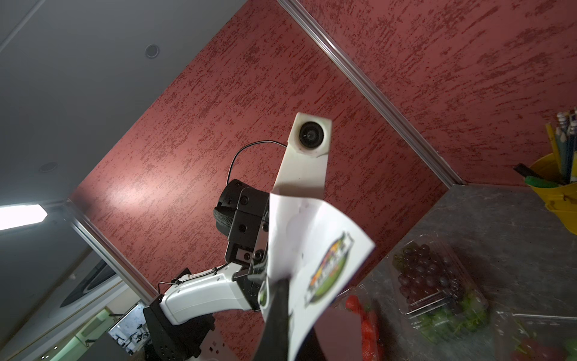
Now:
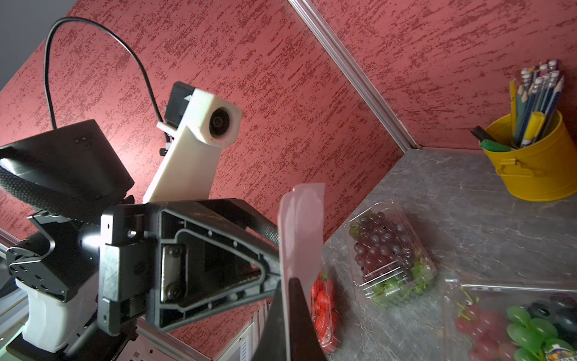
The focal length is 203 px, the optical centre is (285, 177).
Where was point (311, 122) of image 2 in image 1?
[352, 158]
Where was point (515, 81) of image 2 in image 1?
[551, 124]
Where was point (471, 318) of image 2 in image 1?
[528, 351]
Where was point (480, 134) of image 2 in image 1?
[523, 171]
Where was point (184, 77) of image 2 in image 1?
[247, 122]
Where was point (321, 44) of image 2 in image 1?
[360, 92]
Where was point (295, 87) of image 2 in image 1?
[337, 128]
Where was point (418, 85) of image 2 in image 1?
[456, 126]
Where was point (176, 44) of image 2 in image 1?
[243, 98]
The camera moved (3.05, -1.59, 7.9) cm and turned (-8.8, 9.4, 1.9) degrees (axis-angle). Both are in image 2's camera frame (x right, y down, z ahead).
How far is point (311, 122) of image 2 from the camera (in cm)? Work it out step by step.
Same point in image 1: (352, 158)
Lens distortion: small
Corrected for the turn = (352, 158) rotated by (8.8, -9.4, -1.9) degrees = (317, 126)
Shift in x = 317 - 311 = 6 px, too small to triangulate
Depth by eye: about 65.5 cm
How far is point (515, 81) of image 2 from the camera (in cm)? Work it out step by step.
Same point in image 1: (551, 124)
Lens distortion: small, but non-square pixels can throw off triangulation
Depth by eye: about 30.0 cm
